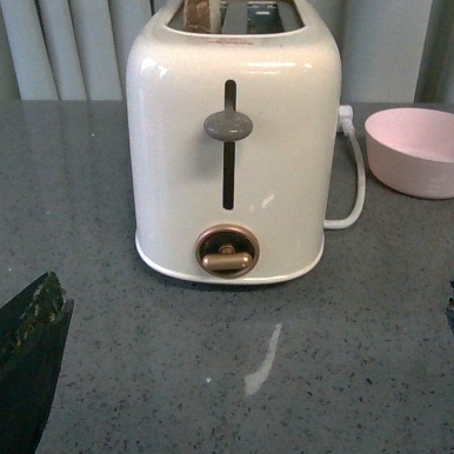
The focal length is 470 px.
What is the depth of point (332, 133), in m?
0.271
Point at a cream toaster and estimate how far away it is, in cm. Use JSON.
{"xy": [234, 107], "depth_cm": 24.4}
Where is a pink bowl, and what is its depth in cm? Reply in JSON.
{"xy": [420, 171], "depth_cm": 39.2}
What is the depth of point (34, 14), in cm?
57.7
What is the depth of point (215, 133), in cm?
22.4
